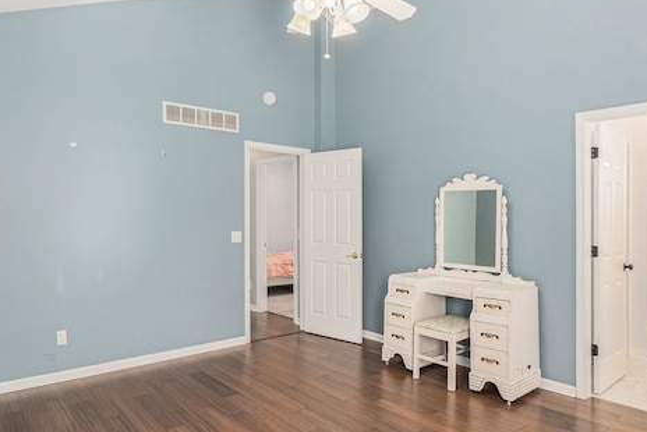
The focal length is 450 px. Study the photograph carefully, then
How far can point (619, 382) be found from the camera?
12.3 ft

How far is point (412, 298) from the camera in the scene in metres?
3.96

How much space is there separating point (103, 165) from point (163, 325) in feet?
5.09

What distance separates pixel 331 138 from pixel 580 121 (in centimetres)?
268

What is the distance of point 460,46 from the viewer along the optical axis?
415 cm

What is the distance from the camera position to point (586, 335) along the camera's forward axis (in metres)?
3.43

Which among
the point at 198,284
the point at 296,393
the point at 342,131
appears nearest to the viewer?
the point at 296,393

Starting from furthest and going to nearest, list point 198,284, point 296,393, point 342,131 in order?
point 342,131
point 198,284
point 296,393

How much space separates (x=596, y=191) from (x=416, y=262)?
1673 millimetres

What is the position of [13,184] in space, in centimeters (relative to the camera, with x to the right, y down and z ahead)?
(-238, -24, 333)

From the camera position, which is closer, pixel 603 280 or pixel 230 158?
pixel 603 280

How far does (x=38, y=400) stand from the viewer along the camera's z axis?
10.5 ft

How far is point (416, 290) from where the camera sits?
3.96 m

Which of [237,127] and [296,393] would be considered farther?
[237,127]

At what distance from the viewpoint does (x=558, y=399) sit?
342 centimetres

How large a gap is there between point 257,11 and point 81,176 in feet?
8.33

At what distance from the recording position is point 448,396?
11.3ft

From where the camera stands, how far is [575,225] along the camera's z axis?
3.46 metres

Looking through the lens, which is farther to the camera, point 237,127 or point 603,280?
point 237,127

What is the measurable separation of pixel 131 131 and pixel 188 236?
3.60ft

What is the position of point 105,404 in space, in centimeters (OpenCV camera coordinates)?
(-157, 135, 314)

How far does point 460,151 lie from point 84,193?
331 centimetres

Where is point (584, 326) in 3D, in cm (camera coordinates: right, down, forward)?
(192, 82, 343)
